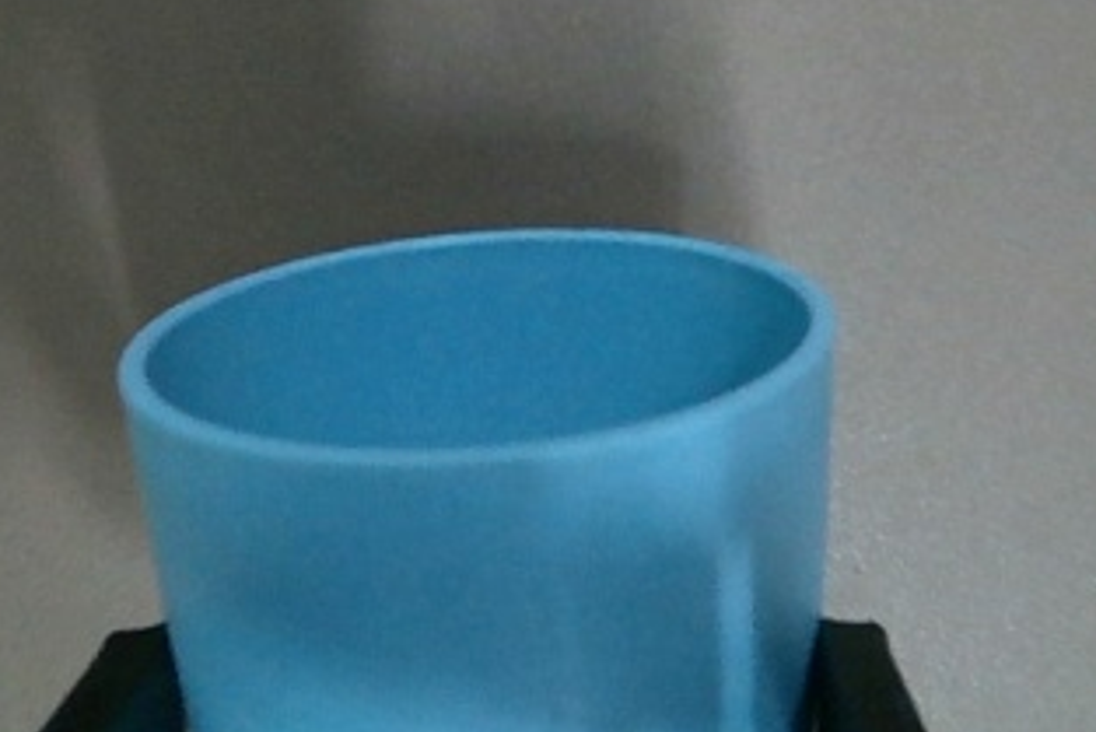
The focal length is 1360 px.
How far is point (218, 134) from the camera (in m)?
0.184
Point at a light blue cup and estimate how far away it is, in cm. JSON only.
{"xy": [484, 488], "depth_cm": 11.9}
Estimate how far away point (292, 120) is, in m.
0.185
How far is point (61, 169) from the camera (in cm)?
18.3
